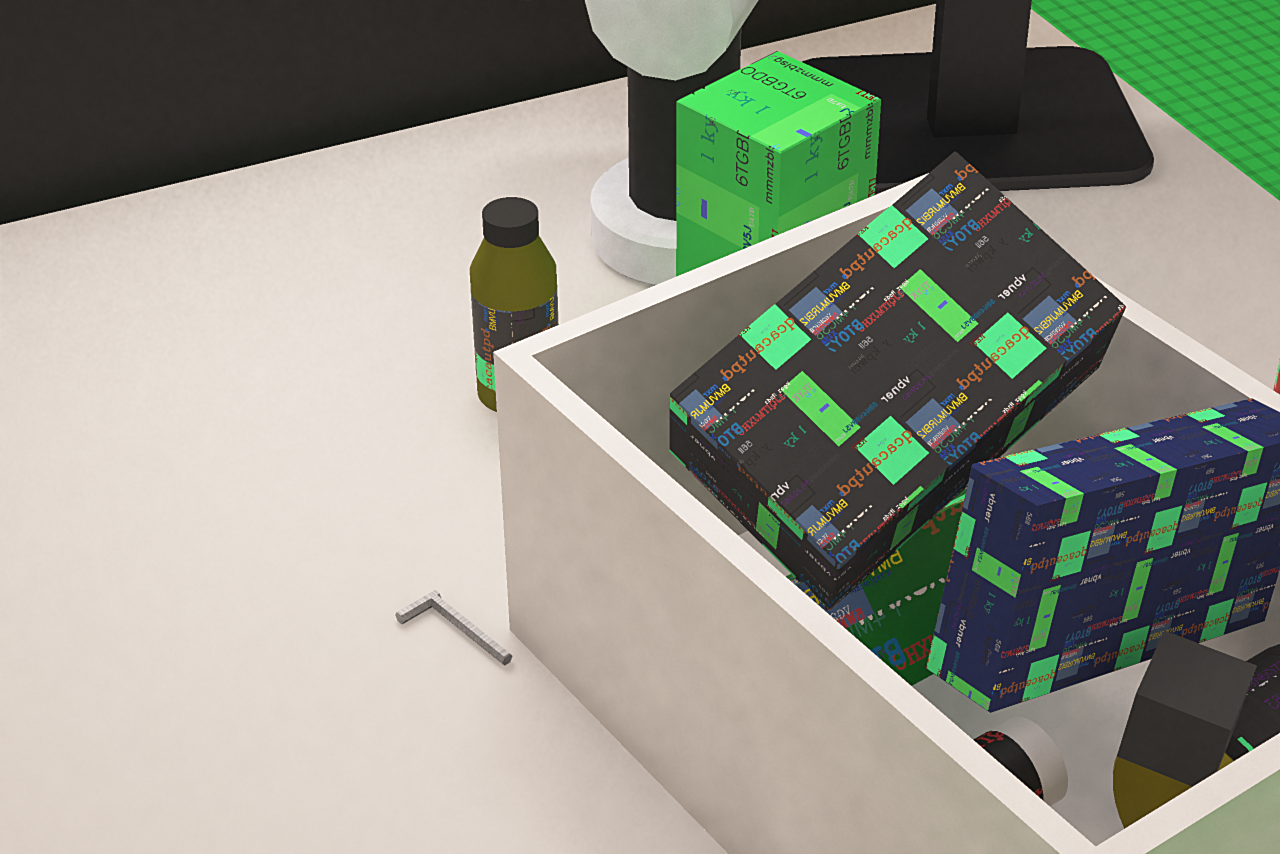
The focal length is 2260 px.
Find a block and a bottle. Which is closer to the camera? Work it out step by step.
Block: pixel (1185, 710), depth ≈ 88.9 cm
Bottle: pixel (509, 286), depth ≈ 120.3 cm
Compare the depths: 88.9 < 120.3
Closer: block
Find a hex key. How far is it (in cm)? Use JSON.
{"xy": [456, 620], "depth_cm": 111.5}
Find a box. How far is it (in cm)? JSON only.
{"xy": [1109, 552], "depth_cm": 89.3}
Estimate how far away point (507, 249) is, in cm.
119.8
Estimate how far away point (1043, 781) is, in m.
0.989
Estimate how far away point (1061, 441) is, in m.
1.104
